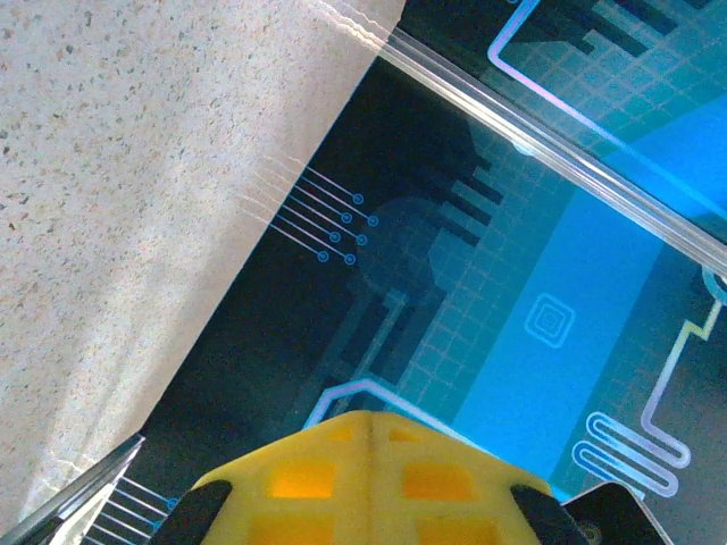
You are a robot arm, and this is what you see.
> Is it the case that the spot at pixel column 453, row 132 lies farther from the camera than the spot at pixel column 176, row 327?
Yes.
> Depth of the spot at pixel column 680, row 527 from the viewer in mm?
742 mm.
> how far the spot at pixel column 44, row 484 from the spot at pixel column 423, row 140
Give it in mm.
660 mm.
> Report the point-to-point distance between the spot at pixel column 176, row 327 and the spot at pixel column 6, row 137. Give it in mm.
359 mm.
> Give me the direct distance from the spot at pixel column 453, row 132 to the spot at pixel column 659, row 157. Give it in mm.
321 mm.
